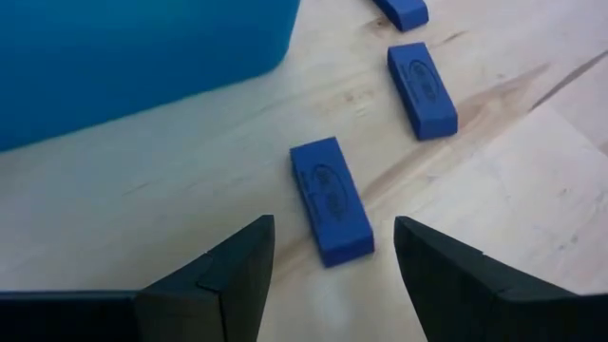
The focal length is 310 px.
(1) Does the hand's line of travel pass the blue tray located at (133, 57) at a distance of 1 in or less?
a: No b: Yes
Solution: a
